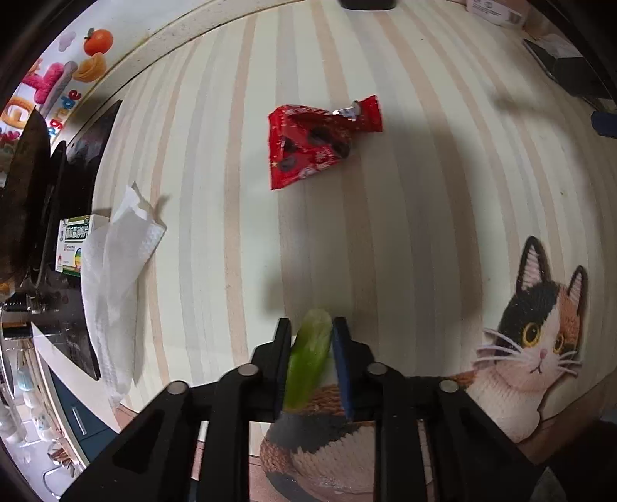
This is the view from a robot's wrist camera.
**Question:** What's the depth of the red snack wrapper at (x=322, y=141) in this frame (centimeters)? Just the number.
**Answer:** 13.8

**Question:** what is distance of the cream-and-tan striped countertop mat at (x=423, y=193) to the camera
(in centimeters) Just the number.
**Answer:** 14.1

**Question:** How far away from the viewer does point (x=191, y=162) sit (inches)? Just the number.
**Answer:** 7.4

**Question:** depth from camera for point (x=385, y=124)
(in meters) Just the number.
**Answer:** 0.151

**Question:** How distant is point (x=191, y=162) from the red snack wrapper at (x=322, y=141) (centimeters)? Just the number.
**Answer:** 13.0

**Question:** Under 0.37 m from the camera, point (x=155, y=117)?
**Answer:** yes

